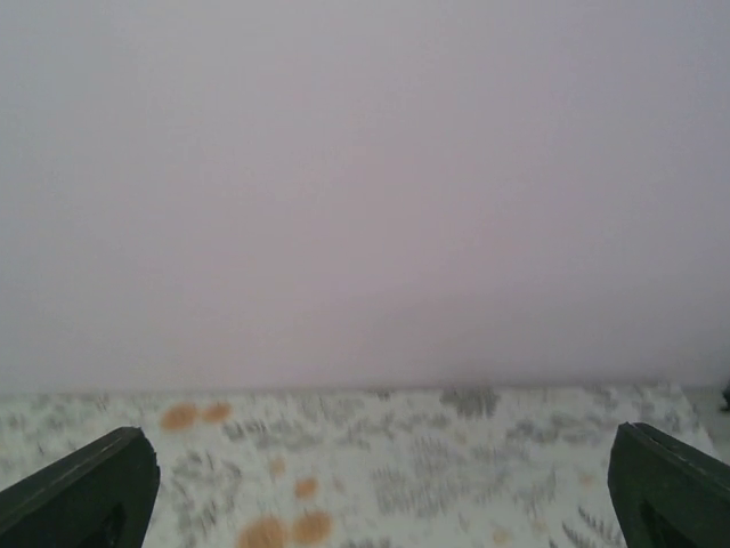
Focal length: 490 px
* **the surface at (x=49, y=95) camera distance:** 14.7 inches
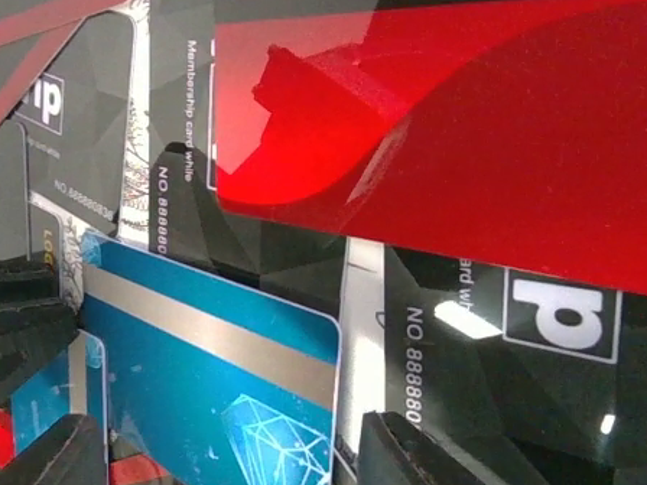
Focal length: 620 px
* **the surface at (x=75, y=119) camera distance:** 5.9 inches
